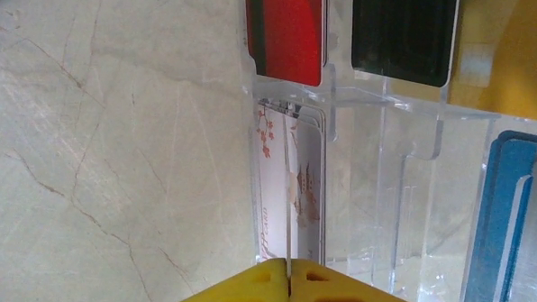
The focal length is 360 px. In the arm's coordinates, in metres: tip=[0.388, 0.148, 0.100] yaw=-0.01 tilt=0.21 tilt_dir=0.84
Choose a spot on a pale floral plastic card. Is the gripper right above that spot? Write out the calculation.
Pale floral plastic card: pixel (293, 191)
Where the gripper would land: (268, 187)
Error right in the image: about 0.008 m
Error up in the image: about 0.005 m
Image right, in the arm's axes = (cos(yaw), sin(yaw)) = (cos(-0.01), sin(-0.01)) = (1.000, -0.010)
Image up, in the arm's axes = (-sin(yaw), cos(yaw)) = (0.010, 1.000)
Move = error right * image right + error up * image up = 0.008 * (1.000, -0.010) + 0.005 * (0.010, 1.000) = (0.008, 0.005) m
New position = tip + move = (0.388, 0.148) + (0.008, 0.005) = (0.396, 0.153) m
Length of the move = sqrt(0.008^2 + 0.005^2) = 0.009 m
Lined up (within 0.02 m)? 0.009 < 0.02, so yes
